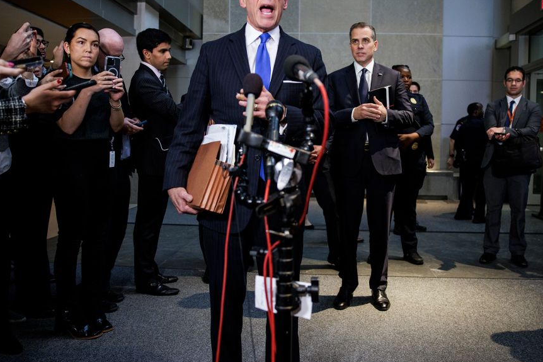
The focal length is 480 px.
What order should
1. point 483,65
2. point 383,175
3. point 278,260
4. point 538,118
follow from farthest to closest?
point 483,65 → point 538,118 → point 383,175 → point 278,260

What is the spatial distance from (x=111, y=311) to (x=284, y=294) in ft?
6.80

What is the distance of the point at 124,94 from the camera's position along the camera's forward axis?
2929mm

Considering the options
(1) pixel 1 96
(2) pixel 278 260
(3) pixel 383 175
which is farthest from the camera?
(3) pixel 383 175

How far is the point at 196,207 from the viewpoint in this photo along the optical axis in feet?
5.23

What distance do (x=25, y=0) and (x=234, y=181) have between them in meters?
4.82

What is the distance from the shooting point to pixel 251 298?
10.8ft

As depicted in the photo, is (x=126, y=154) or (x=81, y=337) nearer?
(x=81, y=337)

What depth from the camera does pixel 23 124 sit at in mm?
1555

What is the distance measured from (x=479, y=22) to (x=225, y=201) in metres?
9.04

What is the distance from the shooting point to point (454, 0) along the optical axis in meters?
8.98

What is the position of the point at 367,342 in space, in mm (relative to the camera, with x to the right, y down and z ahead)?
(512, 860, 2560)

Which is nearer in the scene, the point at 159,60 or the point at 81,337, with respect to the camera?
the point at 81,337

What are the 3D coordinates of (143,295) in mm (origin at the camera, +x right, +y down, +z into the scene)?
(-886, 795, 3360)

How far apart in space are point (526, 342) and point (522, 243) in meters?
1.84

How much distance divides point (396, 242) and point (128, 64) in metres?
4.59

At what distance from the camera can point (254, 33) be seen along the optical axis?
1732mm

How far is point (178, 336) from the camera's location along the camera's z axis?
2.64 metres

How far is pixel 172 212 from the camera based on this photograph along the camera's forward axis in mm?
7185

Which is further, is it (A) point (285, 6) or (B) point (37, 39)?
(B) point (37, 39)

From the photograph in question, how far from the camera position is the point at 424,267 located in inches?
163

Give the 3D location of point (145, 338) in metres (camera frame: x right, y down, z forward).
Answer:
(-0.68, 0.85, 2.62)

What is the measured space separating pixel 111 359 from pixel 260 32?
1.72m
